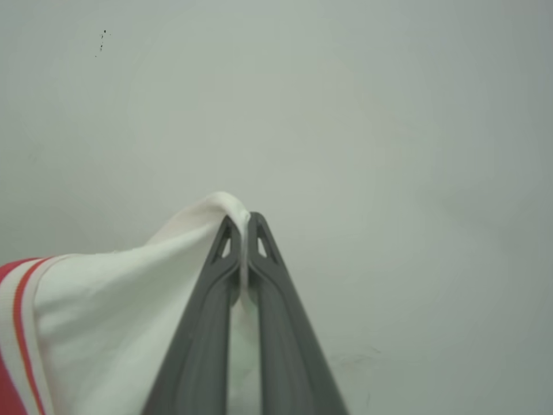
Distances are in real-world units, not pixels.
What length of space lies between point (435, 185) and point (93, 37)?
2.045ft

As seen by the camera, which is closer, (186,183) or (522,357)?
(186,183)

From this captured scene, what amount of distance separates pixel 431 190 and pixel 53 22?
27.73 inches

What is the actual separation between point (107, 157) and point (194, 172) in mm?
168

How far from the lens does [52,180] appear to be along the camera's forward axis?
0.489 metres

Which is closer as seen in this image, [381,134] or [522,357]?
[381,134]

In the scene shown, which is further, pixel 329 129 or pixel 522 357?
pixel 522 357

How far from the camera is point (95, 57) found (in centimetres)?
44.4

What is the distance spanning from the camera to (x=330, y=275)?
526 mm

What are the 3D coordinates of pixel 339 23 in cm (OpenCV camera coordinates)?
(8.8, -25.7, 39.7)

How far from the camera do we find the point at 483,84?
0.410 metres

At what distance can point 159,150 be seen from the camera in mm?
478

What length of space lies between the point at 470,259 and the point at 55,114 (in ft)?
2.571

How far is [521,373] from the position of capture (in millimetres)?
571

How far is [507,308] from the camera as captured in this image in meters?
0.538

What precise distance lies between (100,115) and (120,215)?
185mm

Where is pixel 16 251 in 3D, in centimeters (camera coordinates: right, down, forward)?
(-54.7, 9.4, 52.3)

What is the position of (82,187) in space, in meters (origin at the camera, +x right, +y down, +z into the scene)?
(-0.369, -0.039, 0.492)

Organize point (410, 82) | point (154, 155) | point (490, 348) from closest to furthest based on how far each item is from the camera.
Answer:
point (410, 82), point (154, 155), point (490, 348)

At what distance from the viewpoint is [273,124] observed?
468 millimetres

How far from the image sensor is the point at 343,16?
396mm

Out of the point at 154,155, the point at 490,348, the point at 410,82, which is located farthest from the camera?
the point at 490,348

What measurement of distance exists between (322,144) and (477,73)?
0.739 feet
